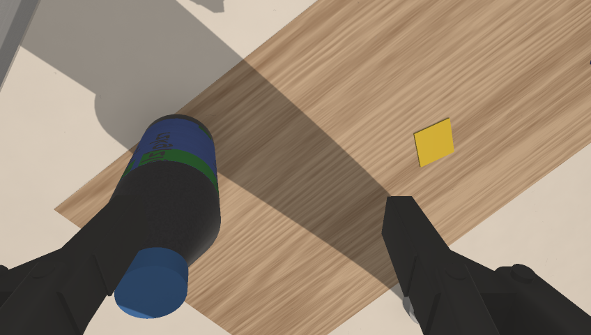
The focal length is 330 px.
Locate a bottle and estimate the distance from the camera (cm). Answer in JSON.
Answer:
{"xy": [171, 211], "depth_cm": 17.1}

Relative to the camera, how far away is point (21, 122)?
0.27 m

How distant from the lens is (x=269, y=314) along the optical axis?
42.6cm

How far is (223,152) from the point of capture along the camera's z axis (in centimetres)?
32.4

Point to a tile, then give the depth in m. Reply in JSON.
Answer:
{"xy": [434, 142], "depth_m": 0.380}

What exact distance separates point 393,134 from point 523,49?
0.17 meters

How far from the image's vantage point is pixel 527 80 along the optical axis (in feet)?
1.25

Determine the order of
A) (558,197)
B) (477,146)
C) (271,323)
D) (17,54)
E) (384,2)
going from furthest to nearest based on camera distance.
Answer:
(558,197), (271,323), (477,146), (384,2), (17,54)

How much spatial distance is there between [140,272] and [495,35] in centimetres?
39.2

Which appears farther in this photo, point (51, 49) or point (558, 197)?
point (558, 197)

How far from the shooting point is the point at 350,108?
13.35 inches

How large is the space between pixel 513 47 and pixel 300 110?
24.6cm

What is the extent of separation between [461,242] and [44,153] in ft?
1.64

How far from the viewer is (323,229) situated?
0.39 m

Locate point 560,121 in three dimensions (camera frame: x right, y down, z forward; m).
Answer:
(0.338, -0.059, 0.419)

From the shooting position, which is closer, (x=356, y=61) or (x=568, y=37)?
(x=356, y=61)

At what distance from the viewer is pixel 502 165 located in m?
0.42

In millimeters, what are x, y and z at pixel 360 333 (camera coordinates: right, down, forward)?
(97, 246, 488)

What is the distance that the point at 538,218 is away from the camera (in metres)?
0.49
